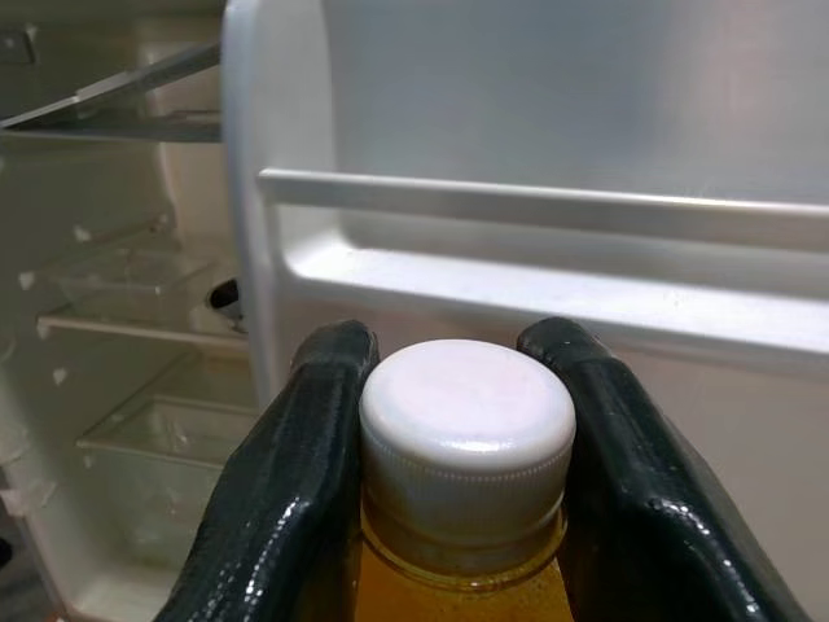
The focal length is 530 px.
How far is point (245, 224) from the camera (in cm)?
23.8
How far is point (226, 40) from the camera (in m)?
0.214
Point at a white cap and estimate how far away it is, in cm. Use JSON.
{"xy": [468, 421], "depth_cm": 6.5}
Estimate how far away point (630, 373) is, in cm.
7.5
